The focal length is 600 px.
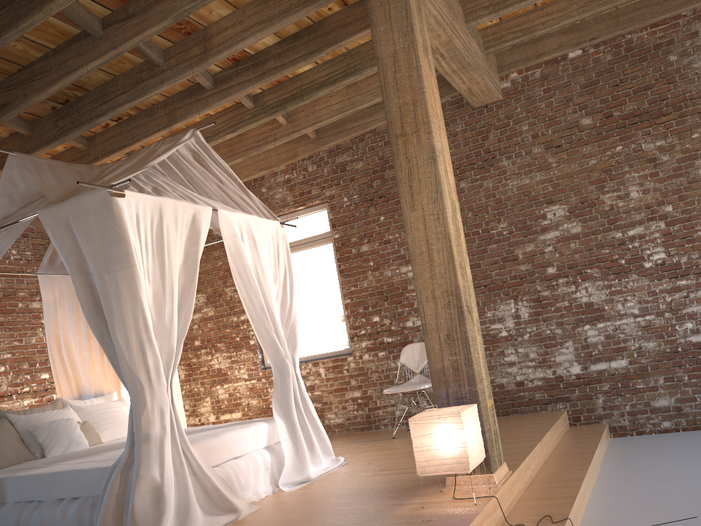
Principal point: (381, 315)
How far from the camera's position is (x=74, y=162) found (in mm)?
6076

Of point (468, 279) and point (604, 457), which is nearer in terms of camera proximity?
point (468, 279)

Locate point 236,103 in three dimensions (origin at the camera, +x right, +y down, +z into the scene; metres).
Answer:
(-1.43, -2.09, 5.95)

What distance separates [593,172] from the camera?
226 inches

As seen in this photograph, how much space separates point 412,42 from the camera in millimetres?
3673

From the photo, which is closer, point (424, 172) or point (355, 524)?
point (355, 524)

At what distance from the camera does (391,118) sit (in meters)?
3.74

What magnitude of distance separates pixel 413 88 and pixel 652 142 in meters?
2.93

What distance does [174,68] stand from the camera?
4755mm

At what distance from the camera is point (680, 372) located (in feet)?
17.9

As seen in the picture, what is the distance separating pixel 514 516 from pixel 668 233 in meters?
3.34

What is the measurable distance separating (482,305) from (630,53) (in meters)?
2.70

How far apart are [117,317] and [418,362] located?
11.3 ft

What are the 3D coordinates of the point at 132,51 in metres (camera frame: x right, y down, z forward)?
(-1.95, -2.06, 4.73)

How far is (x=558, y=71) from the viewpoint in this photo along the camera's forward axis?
19.2 feet

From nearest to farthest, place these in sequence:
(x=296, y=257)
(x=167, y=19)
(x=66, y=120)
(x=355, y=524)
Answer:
(x=355, y=524) → (x=167, y=19) → (x=66, y=120) → (x=296, y=257)

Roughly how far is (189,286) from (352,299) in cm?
302

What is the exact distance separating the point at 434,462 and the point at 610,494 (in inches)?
57.6

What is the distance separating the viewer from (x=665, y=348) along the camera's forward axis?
18.1ft

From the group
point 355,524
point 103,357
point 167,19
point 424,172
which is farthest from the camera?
point 103,357

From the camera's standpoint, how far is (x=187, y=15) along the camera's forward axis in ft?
13.2

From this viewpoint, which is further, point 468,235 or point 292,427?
point 468,235

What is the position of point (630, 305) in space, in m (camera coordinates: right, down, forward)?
(2.32, -0.09, 5.62)
